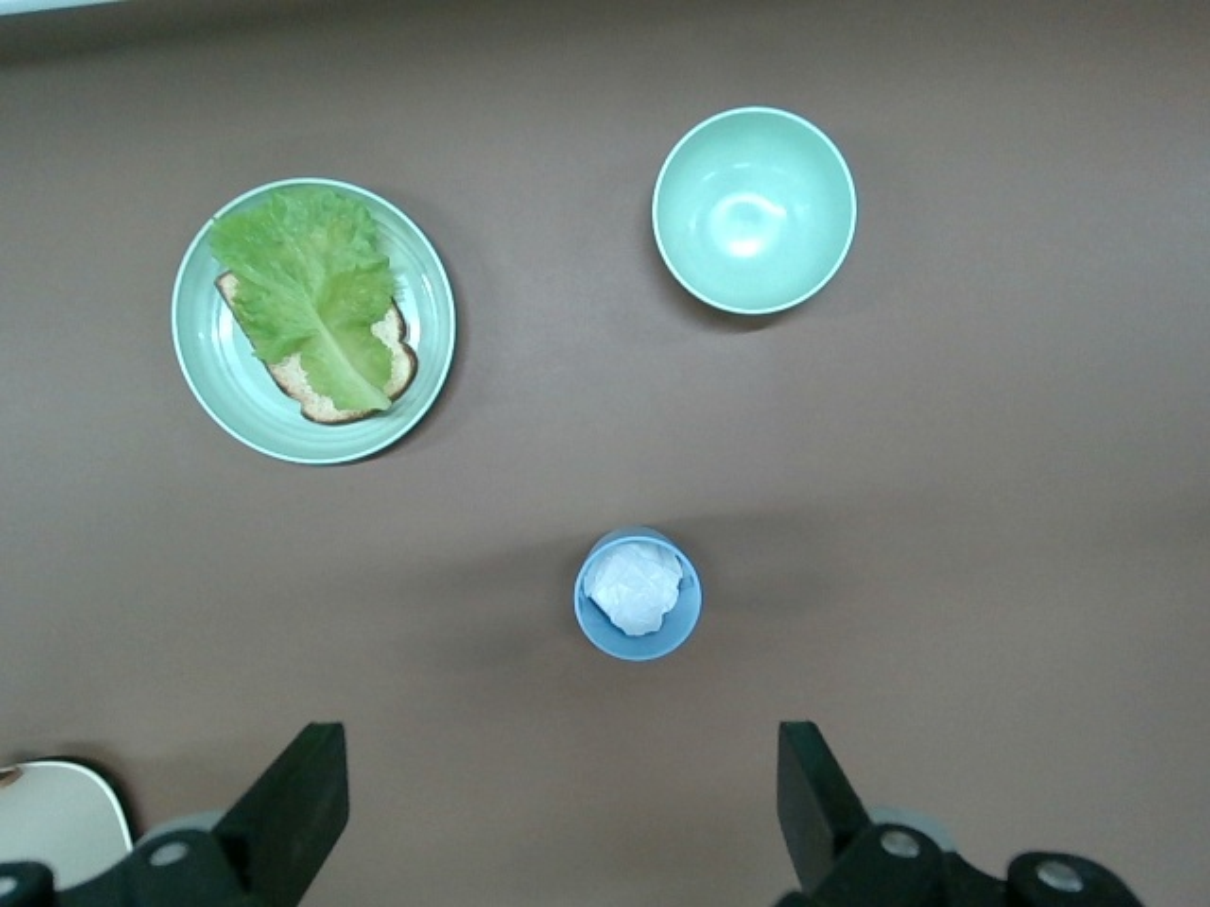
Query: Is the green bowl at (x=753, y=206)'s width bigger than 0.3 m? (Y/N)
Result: N
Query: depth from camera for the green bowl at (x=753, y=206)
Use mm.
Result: 522 mm
